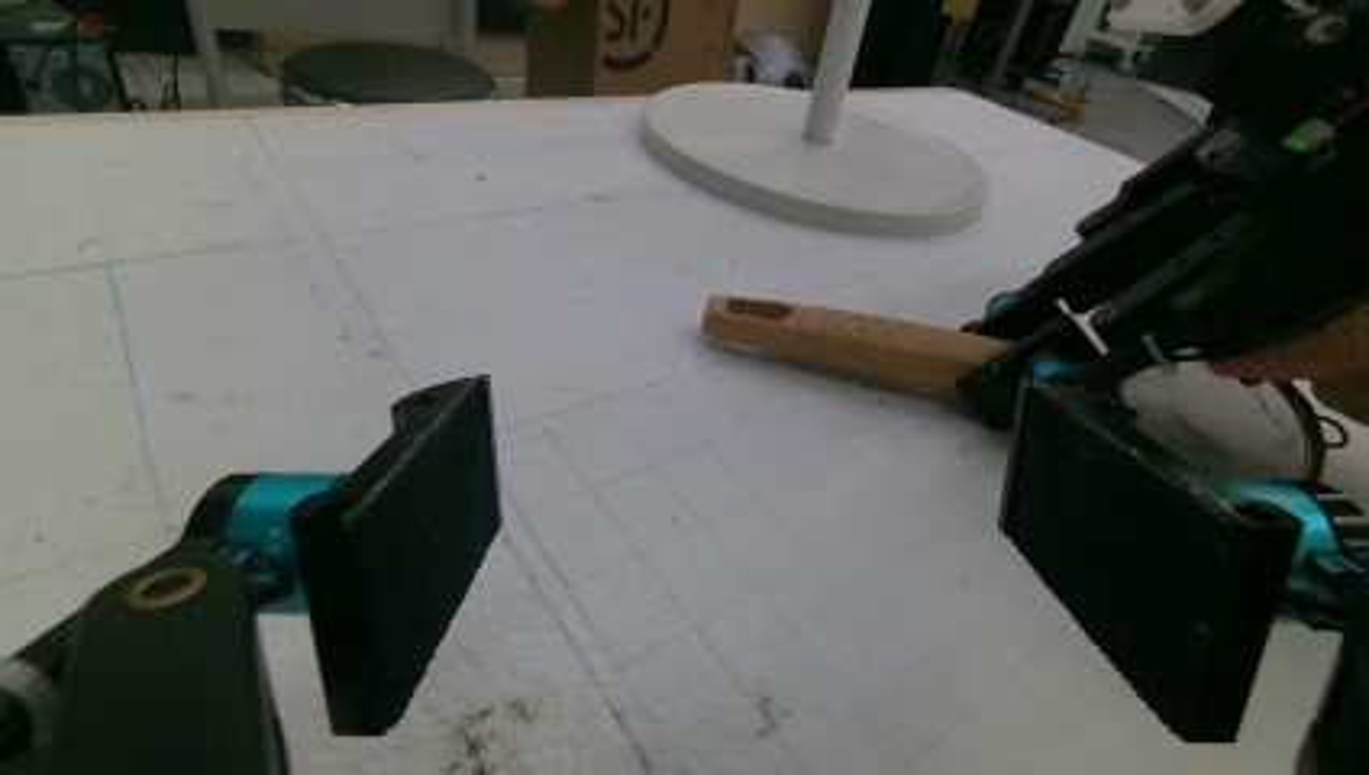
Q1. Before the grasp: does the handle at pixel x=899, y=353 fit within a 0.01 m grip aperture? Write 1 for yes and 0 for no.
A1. 0

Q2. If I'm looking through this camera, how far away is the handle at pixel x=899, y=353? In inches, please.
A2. Close to 9.6 in.

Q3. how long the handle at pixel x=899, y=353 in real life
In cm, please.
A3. About 9.5 cm, I think.

